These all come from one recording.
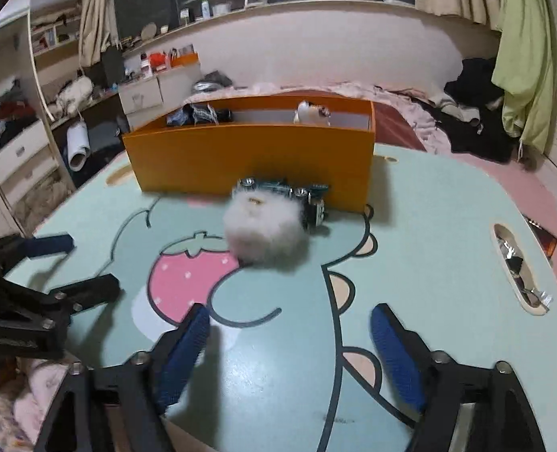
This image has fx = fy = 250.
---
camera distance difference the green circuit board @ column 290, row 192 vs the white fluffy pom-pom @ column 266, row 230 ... 2.2 cm
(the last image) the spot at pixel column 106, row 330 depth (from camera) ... 11.7 cm
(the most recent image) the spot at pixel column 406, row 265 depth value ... 14.2 cm
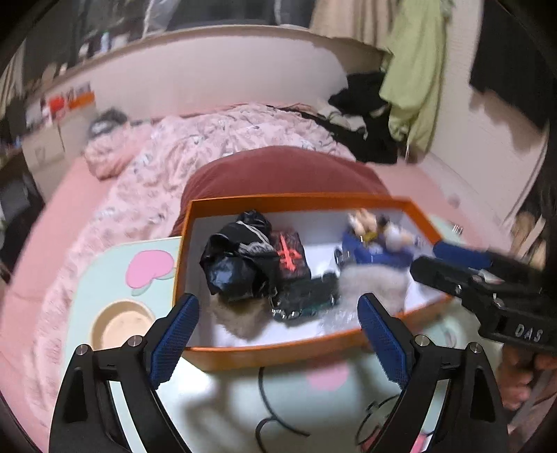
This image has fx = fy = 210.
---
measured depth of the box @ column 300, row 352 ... 12.2 cm
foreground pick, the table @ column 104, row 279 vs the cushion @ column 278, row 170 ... the table
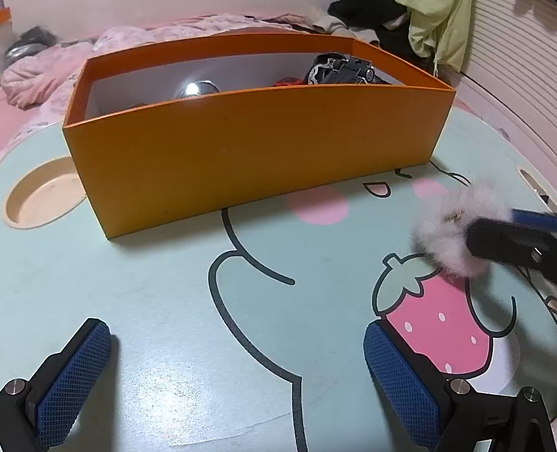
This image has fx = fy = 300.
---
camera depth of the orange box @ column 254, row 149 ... 13.9 cm
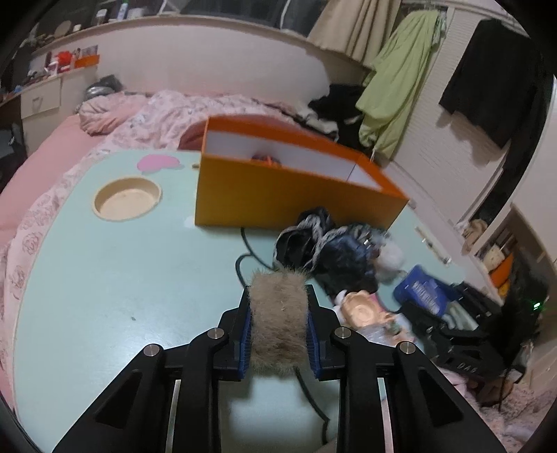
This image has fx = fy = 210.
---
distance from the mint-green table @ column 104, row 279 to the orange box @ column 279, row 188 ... 15.3 cm
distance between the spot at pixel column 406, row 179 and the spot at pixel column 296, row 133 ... 102.8 cm
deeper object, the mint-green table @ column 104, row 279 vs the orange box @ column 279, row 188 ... the orange box
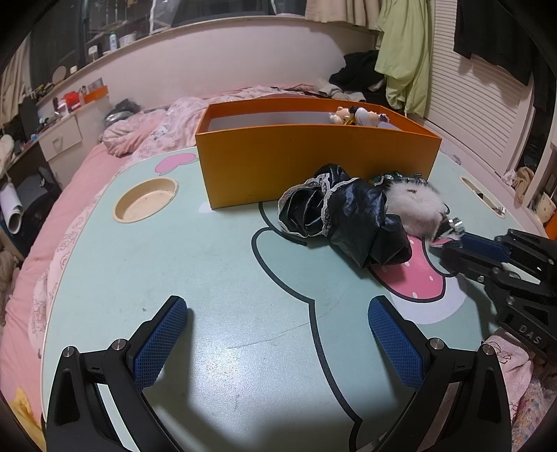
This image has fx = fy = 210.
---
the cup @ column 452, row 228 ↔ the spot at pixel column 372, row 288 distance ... 9.5 cm
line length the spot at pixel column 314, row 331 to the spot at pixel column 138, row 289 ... 11.5 cm
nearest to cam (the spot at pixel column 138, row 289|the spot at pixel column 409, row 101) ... the spot at pixel column 138, row 289
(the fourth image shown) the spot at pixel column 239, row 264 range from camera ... 16.6 cm
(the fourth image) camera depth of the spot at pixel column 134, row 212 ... 16.8 cm
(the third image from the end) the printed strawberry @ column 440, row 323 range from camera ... 12.4 cm
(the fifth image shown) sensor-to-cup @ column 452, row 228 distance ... 13.4 cm
